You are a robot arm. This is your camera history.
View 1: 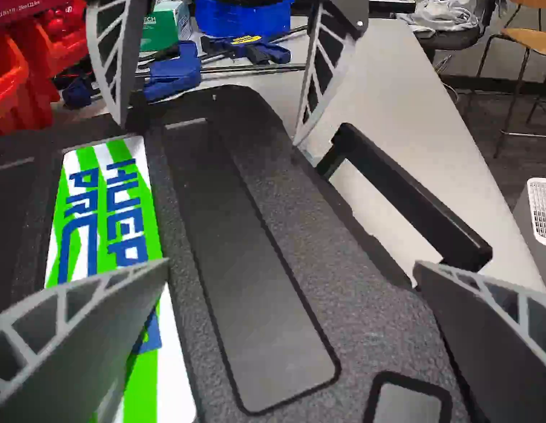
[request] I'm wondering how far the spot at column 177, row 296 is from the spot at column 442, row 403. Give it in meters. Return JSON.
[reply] {"value_m": 0.082}
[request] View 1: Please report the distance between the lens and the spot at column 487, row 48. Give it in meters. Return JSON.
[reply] {"value_m": 2.085}
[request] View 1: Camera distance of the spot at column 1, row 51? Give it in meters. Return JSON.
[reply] {"value_m": 0.278}
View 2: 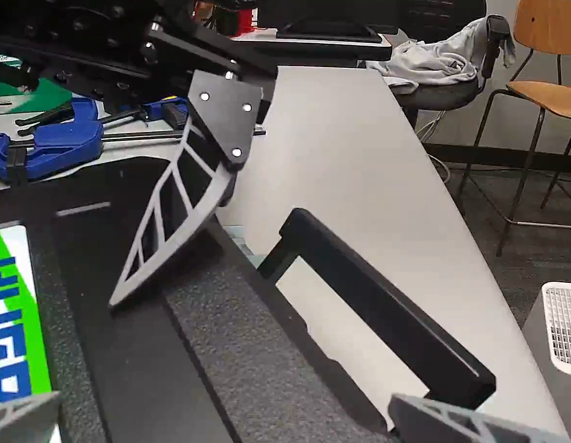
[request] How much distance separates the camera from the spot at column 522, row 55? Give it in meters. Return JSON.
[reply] {"value_m": 2.348}
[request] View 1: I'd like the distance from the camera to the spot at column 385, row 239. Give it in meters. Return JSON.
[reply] {"value_m": 0.275}
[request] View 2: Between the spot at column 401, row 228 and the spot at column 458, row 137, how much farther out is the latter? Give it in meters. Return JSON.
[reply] {"value_m": 2.288}
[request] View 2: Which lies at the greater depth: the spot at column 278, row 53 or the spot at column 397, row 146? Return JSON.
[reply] {"value": "spot at column 278, row 53"}
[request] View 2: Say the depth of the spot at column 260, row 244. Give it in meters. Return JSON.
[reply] {"value_m": 0.379}
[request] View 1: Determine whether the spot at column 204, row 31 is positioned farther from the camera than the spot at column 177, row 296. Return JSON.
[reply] {"value": true}
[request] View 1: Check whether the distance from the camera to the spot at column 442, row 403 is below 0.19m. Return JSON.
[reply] {"value": true}
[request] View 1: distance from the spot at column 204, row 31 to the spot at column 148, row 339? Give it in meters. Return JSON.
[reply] {"value_m": 0.730}
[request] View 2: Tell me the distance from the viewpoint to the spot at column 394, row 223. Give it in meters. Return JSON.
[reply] {"value_m": 0.423}
